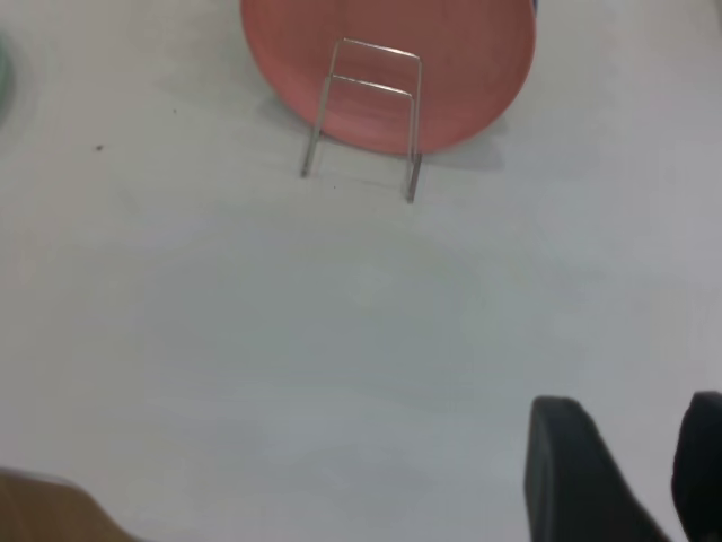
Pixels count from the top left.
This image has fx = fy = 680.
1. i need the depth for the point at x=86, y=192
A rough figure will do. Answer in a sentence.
That's 0.51 m.
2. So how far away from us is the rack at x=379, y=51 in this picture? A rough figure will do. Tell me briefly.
Depth: 0.50 m.
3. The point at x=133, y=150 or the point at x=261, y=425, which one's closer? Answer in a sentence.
The point at x=261, y=425 is nearer.
